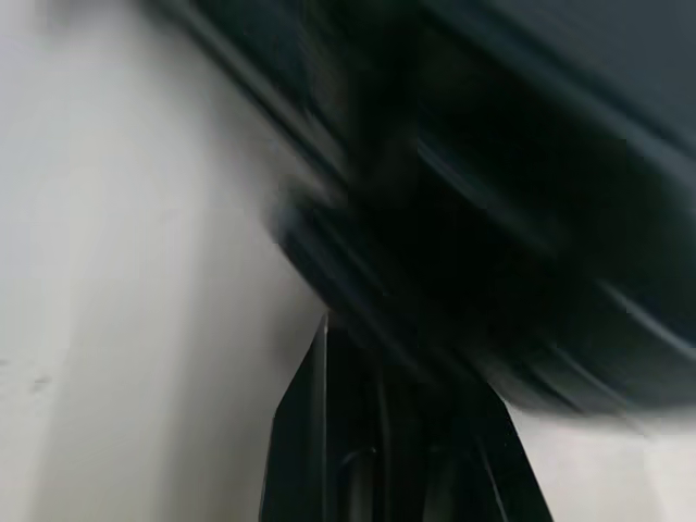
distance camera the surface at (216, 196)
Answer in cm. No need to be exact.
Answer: 10 cm.
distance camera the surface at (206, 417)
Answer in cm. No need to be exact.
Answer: 9 cm.
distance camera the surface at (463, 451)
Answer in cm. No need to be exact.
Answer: 6 cm.
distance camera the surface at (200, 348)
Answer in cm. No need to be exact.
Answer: 9 cm.
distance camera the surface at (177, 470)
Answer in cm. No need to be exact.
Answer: 8 cm.
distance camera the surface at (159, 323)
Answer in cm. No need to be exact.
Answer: 9 cm.
